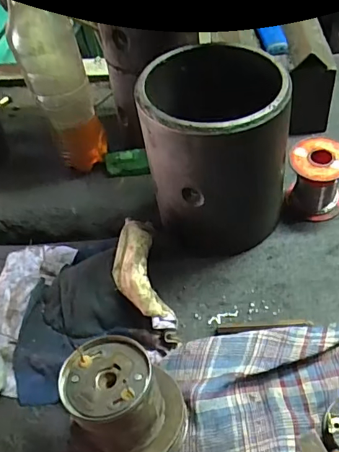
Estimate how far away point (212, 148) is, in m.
0.327
